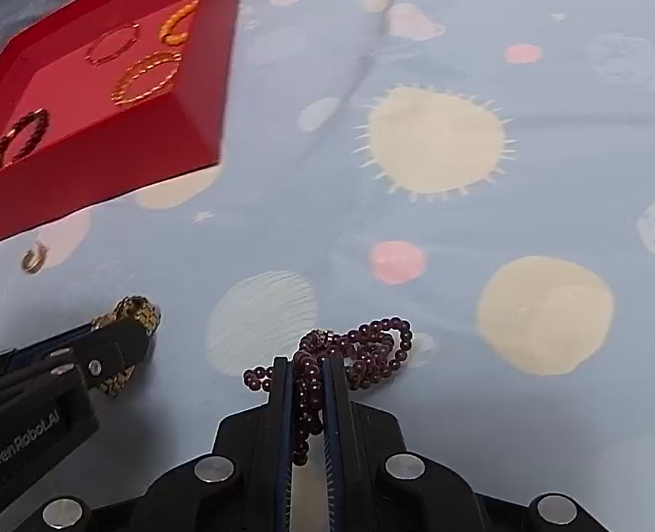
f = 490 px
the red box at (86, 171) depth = 232 mm
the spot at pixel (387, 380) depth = 157 mm
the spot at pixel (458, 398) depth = 147 mm
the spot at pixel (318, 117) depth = 237 mm
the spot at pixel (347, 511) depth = 68 mm
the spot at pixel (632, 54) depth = 200 mm
